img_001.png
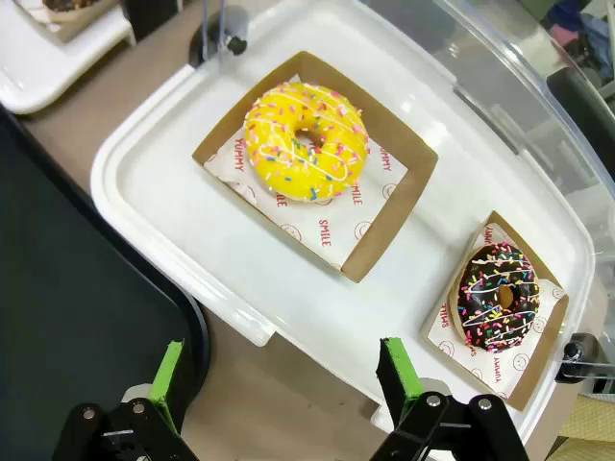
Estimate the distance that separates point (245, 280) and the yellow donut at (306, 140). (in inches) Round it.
4
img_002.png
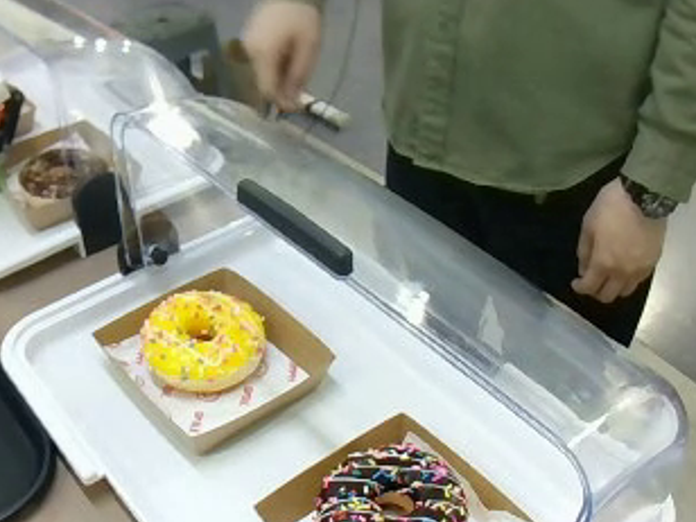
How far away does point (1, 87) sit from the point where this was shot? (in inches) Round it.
26
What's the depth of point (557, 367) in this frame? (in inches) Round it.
16
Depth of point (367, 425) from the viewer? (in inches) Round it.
23
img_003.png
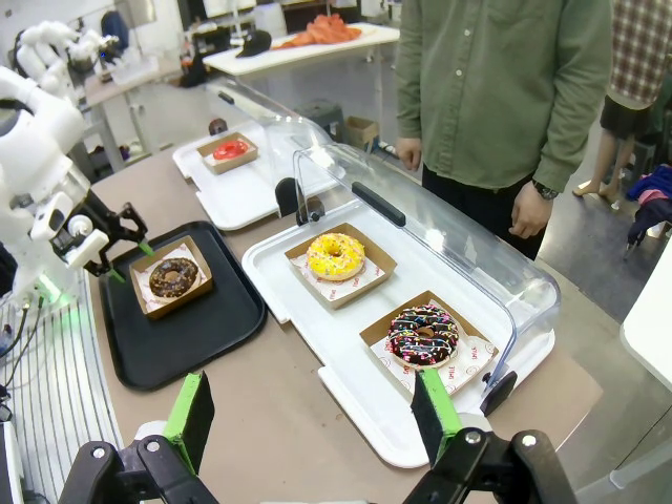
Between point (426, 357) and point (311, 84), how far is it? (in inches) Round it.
112
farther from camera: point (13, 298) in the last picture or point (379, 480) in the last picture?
point (13, 298) in the last picture
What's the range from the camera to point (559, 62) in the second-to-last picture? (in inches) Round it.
27
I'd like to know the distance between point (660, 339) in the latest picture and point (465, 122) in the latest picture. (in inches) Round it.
21
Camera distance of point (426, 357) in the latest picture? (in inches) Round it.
18
